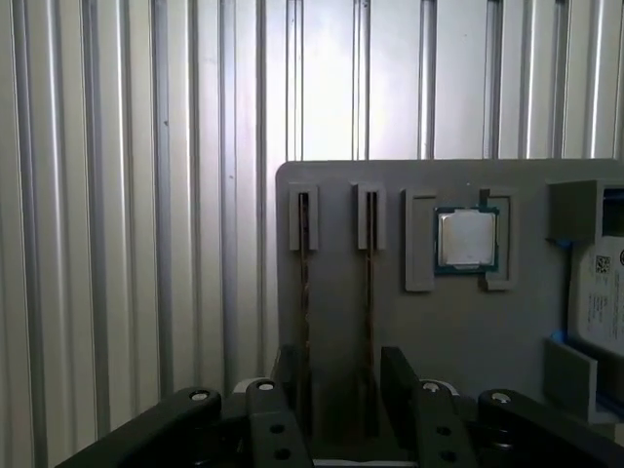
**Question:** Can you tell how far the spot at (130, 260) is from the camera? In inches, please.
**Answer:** It's roughly 9.1 in from the lens.

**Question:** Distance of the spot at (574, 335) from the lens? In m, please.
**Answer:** About 0.218 m.

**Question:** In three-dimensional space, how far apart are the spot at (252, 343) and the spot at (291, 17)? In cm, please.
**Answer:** 19.5 cm or so.

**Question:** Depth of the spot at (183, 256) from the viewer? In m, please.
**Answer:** 0.231 m, roughly.

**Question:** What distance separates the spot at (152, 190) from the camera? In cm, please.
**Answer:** About 22.9 cm from the camera.

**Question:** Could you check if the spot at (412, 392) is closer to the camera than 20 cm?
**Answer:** Yep.

